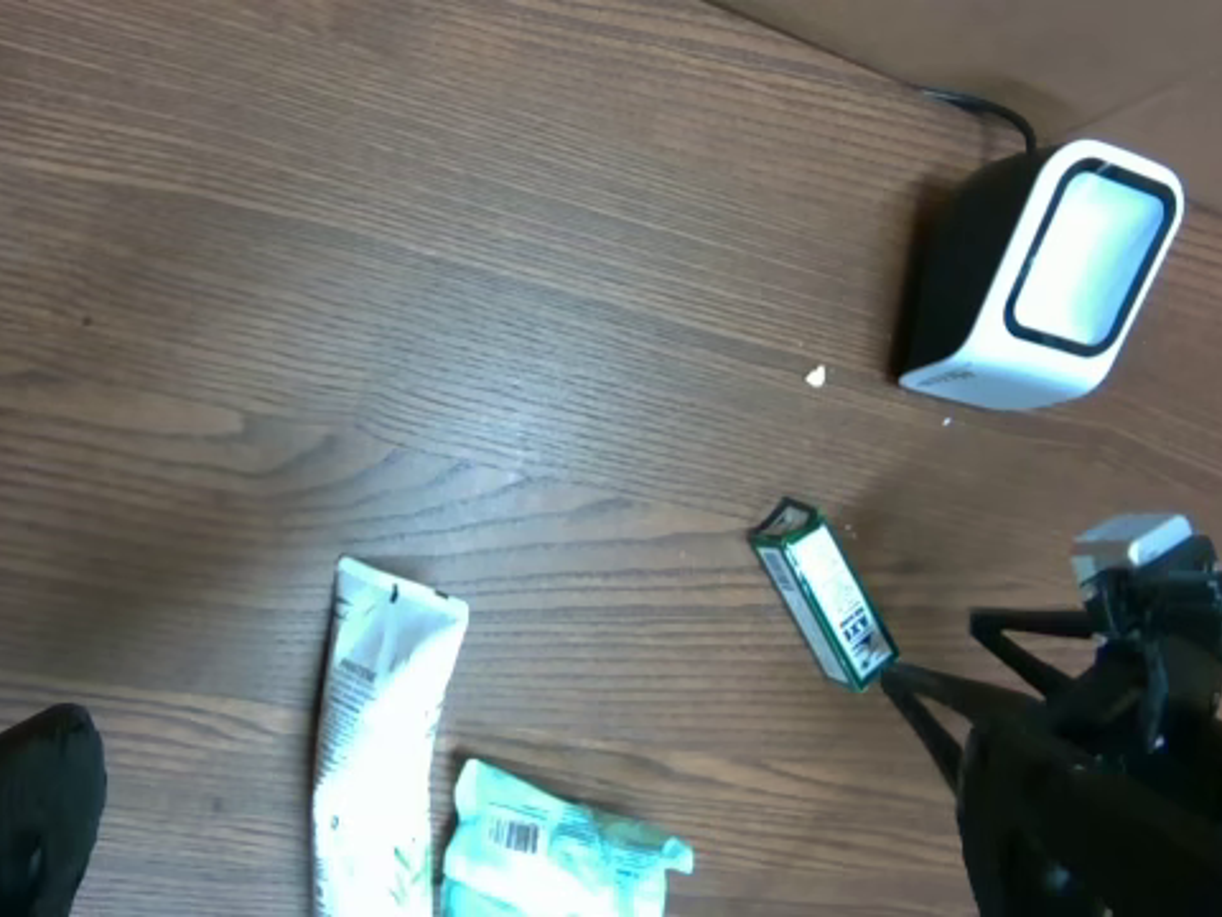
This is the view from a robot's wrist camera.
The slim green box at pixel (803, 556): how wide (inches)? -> 1.5 in
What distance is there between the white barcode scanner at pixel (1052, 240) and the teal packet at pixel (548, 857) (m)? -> 0.364 m
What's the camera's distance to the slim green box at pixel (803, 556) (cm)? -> 40.8 cm
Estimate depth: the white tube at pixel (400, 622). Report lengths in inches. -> 13.2 in
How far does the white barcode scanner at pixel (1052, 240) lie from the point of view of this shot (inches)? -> 15.1 in
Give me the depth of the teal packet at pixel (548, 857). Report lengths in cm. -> 35.8 cm
